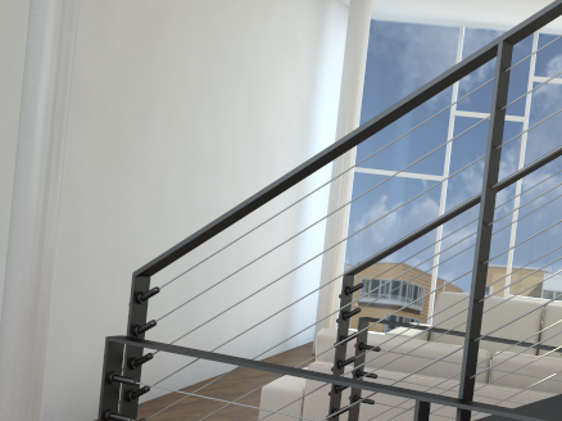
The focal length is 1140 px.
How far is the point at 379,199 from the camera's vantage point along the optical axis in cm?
853

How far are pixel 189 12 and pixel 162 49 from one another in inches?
13.5

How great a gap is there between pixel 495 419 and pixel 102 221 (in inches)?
117

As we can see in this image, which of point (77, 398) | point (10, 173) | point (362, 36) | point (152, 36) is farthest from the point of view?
point (362, 36)

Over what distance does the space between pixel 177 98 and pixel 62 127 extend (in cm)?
177

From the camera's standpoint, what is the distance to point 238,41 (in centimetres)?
608

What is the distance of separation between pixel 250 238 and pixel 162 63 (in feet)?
5.60

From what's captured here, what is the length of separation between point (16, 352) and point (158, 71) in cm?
187

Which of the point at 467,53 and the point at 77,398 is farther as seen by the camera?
the point at 467,53

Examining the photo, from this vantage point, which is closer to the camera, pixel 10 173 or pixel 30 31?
pixel 30 31

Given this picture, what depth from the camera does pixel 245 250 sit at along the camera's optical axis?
656 cm

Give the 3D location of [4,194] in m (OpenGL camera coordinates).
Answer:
(-0.93, 0.05, -4.00)

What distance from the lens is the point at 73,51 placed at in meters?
3.65

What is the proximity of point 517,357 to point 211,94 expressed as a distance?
2.48 meters

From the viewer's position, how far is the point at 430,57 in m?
8.44

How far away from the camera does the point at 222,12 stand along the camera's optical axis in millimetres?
5820

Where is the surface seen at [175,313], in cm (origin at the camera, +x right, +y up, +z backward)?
(-51, -51, -561)

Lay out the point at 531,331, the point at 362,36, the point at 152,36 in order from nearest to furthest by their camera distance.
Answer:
1. the point at 152,36
2. the point at 531,331
3. the point at 362,36

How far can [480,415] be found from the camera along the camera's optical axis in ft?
12.6

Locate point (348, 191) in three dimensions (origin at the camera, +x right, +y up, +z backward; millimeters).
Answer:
(448, 123, -7545)

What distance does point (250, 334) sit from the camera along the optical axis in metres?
6.81

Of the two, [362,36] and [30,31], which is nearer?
[30,31]

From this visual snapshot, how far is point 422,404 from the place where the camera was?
1.92m
